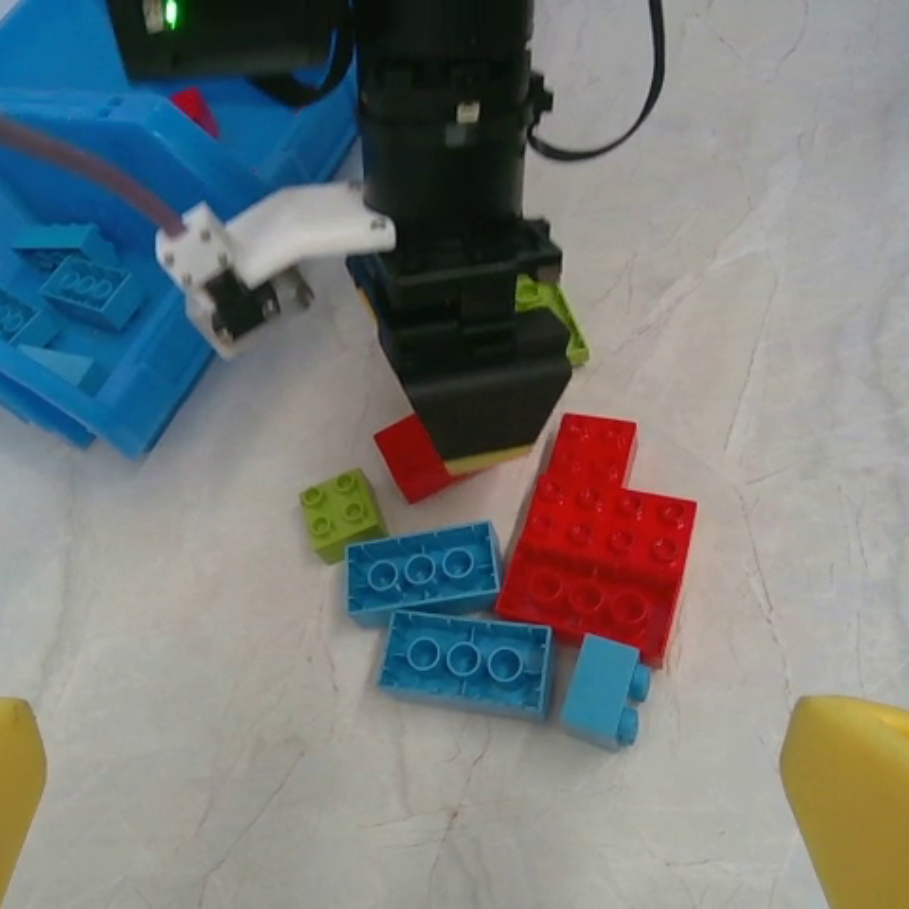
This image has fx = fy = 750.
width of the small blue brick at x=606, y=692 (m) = 0.024
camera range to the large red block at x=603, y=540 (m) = 0.291
